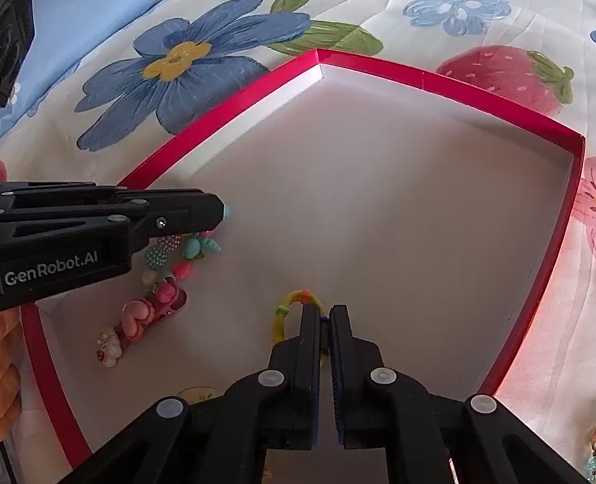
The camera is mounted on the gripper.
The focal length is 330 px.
> Tell me the distance from the viewpoint to the spot at pixel column 347, row 419. (Unit: inches) A rough figure will do. Answer in JSON.
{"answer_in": 3}
> Identify the one closer to the camera: the spot at pixel column 408, row 402 or the spot at pixel column 148, row 11. Answer in JSON.
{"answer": "spot at pixel column 408, row 402"}
> Checking: how far is the spot at pixel column 289, row 312 from my camera right now? (Unit: inches) A rough figure will do. Answer in JSON.
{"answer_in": 6}
> What's the z-distance of the spot at pixel column 350, row 61 from the camera? (Unit: inches) A rough figure will do. Answer in JSON.
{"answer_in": 9}
